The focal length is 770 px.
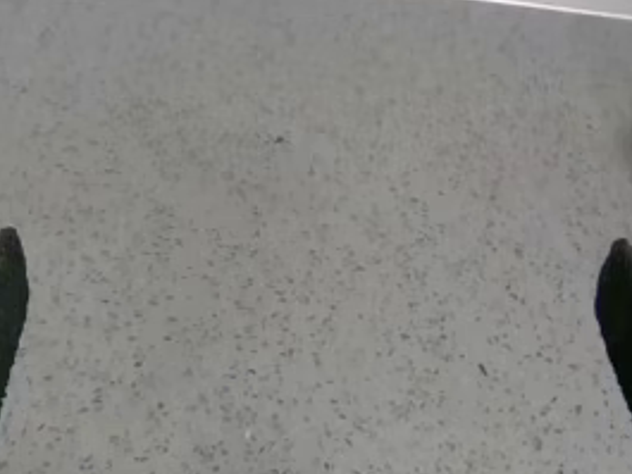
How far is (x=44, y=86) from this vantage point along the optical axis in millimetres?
462

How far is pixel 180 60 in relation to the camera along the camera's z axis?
50.8cm

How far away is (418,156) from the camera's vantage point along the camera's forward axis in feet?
1.54

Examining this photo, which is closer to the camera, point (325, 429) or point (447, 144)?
point (325, 429)

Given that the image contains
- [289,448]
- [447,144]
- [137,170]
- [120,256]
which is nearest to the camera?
[289,448]

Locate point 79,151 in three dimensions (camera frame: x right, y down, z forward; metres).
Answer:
(-0.132, -0.048, 0.421)

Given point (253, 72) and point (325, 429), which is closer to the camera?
point (325, 429)

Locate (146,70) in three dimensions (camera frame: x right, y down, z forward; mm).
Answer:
(-110, -107, 494)

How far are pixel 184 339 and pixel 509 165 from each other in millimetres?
241

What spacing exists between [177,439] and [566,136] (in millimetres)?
336

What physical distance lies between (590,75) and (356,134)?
0.21 m

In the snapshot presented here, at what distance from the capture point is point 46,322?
0.33m

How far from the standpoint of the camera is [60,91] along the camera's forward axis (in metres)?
0.46

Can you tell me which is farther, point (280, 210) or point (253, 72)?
point (253, 72)

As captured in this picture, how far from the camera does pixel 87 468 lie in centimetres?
27.9

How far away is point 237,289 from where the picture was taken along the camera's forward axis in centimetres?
36.4

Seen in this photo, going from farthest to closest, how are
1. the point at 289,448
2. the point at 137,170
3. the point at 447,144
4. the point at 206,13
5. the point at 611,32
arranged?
the point at 611,32, the point at 206,13, the point at 447,144, the point at 137,170, the point at 289,448

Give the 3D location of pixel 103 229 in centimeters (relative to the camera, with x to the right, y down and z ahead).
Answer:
(-10.6, -0.4, 37.8)

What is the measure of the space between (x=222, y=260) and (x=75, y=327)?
0.08 metres

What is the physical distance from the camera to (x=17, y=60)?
18.92 inches

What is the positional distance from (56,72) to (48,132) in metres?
0.06

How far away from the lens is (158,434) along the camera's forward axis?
0.30m

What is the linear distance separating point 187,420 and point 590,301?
215mm
